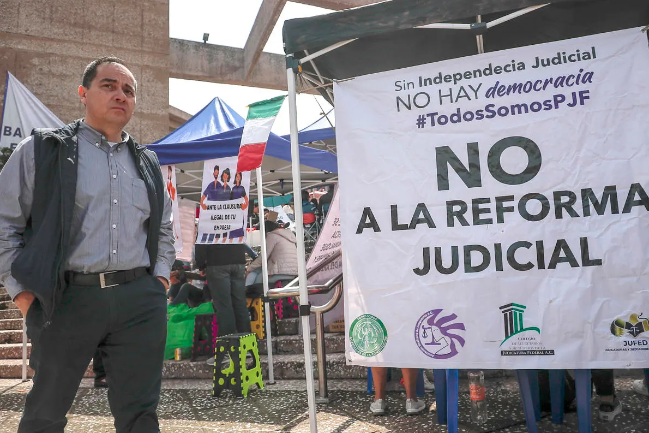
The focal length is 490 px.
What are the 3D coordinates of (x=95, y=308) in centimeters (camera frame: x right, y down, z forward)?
(-94, 39, 221)

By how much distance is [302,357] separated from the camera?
215 inches

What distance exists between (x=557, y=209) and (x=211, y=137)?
4.47 m

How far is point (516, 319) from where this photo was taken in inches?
103

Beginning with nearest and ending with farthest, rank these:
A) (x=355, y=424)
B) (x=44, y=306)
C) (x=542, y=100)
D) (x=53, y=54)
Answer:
(x=44, y=306) → (x=542, y=100) → (x=355, y=424) → (x=53, y=54)

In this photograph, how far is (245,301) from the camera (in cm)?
604

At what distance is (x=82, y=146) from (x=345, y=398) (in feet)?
9.75

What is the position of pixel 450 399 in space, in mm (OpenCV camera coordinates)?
(757, 1094, 2839)

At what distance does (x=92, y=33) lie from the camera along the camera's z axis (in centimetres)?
1886

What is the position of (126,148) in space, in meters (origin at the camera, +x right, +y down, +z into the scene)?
(-0.94, -0.33, 2.58)

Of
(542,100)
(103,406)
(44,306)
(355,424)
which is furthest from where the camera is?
(103,406)

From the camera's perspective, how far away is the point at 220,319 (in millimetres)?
5792

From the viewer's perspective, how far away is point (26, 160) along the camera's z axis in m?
2.34

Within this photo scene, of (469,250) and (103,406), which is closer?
(469,250)

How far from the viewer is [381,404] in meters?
3.73

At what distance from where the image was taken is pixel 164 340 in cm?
232

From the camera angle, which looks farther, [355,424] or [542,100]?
[355,424]

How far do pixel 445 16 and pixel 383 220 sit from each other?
4.01ft

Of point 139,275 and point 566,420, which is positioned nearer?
point 139,275

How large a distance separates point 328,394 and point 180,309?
250 centimetres

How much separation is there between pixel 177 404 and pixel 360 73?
3.38 meters

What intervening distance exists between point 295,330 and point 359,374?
1689mm

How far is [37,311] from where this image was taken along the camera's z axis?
7.29ft
